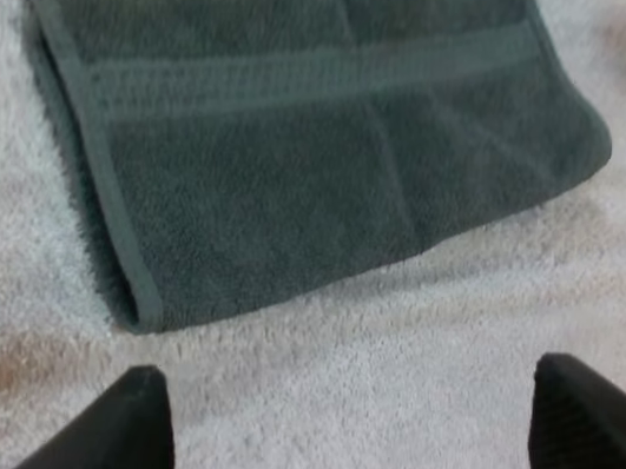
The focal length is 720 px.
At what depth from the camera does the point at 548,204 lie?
408mm

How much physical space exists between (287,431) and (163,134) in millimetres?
127

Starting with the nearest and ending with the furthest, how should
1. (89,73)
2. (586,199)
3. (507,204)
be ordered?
1. (89,73)
2. (507,204)
3. (586,199)

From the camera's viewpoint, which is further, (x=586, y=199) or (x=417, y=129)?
(x=586, y=199)

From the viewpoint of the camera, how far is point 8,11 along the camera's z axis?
252 millimetres

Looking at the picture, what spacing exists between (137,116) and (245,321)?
89mm

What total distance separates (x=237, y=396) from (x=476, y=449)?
13.5cm

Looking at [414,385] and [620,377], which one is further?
[620,377]

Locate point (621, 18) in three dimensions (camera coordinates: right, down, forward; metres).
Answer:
(0.209, -0.147, 0.485)

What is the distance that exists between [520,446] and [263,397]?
154 mm

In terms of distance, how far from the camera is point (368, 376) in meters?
0.317

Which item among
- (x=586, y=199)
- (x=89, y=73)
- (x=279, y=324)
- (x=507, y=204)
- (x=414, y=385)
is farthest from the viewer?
(x=586, y=199)

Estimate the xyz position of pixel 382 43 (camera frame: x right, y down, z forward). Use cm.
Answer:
(3.4, -9.4, 35.3)

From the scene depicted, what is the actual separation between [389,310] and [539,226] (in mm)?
122

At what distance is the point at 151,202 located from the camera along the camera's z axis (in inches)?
10.60

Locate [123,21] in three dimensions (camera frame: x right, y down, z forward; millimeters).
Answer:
(-72, -81, 276)

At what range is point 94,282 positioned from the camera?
0.254 m

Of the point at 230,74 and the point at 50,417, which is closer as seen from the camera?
the point at 50,417

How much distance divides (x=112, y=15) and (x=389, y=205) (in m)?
0.146

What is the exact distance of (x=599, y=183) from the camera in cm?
43.9

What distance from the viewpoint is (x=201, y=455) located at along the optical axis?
0.267 m

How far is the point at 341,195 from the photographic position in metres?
0.323

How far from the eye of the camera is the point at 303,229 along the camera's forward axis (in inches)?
12.11
